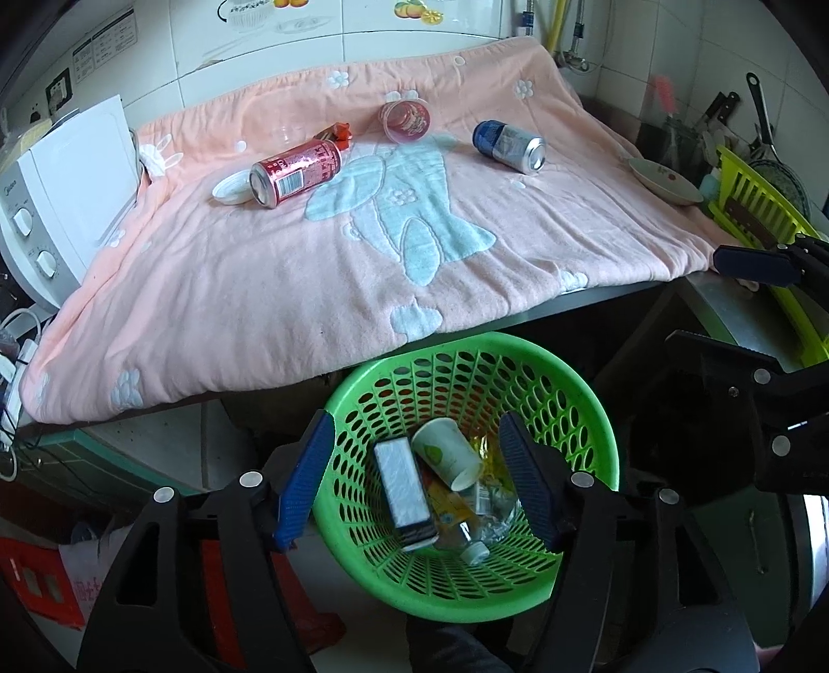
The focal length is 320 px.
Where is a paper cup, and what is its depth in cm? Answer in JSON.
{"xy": [447, 452], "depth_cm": 37.6}
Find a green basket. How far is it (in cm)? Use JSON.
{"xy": [596, 415], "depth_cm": 26.2}
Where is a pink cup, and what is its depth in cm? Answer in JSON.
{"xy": [406, 121], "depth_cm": 50.7}
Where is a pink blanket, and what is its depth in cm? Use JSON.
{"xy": [259, 289], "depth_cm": 25.7}
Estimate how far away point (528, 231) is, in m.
0.322
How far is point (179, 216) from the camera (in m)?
0.353
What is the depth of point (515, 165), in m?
0.408
